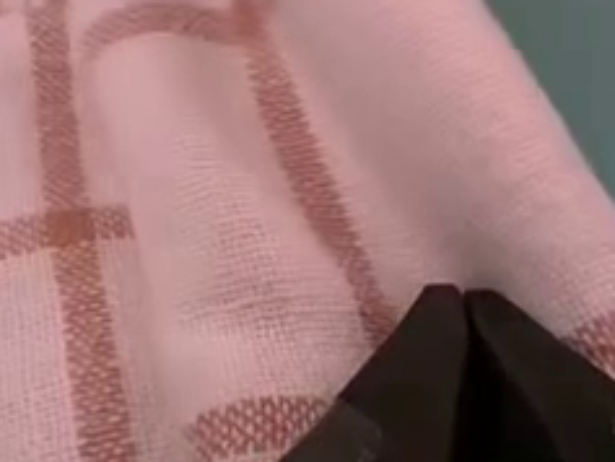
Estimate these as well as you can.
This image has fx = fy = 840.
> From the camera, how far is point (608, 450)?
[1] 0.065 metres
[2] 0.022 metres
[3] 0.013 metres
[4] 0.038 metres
[1]
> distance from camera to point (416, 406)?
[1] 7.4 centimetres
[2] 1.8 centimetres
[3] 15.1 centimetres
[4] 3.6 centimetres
[1]
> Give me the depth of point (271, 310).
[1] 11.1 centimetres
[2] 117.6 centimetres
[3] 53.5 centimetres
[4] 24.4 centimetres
[1]
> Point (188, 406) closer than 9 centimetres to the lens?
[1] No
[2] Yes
[1]
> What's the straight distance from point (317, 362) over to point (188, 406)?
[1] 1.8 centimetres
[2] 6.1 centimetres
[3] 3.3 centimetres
[1]
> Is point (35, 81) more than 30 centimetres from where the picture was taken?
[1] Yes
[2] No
[2]
